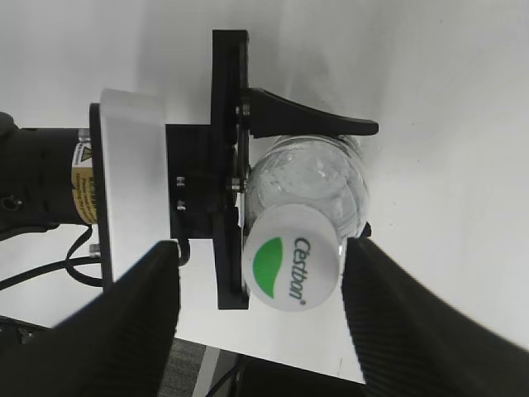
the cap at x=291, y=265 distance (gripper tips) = 12mm
